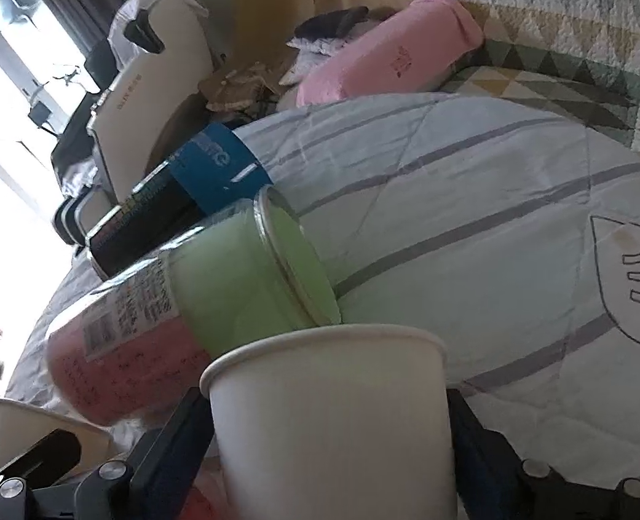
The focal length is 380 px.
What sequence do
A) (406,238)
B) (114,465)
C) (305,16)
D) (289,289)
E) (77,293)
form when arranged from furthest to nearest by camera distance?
(305,16), (77,293), (406,238), (289,289), (114,465)

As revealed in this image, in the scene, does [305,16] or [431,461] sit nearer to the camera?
[431,461]

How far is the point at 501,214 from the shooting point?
0.512 ft

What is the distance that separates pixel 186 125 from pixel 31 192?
1367 millimetres

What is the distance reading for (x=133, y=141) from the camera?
53.53 inches

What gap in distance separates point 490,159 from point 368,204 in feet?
0.230

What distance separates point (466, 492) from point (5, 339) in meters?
3.010

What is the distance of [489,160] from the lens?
181mm

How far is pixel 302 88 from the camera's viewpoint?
2.491 feet

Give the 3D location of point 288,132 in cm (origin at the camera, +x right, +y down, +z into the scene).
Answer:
(-2.4, -10.0, 28.3)

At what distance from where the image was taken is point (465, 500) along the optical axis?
0.243 feet

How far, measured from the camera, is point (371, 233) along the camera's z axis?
0.594 feet

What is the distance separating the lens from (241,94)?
1446 millimetres

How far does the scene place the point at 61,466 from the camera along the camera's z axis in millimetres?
116

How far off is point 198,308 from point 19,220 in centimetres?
270.1

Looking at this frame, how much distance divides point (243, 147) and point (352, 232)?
0.075m

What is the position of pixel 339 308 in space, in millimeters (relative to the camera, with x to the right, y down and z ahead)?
(8, 20, 160)

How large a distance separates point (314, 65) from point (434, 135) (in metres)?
1.076

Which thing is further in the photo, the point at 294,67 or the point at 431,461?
the point at 294,67

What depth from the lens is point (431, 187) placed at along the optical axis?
18.4 centimetres

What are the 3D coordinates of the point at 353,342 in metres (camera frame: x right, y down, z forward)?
(0.007, 0.017, 0.078)

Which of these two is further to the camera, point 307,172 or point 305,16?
point 305,16

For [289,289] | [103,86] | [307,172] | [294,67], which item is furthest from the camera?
[103,86]
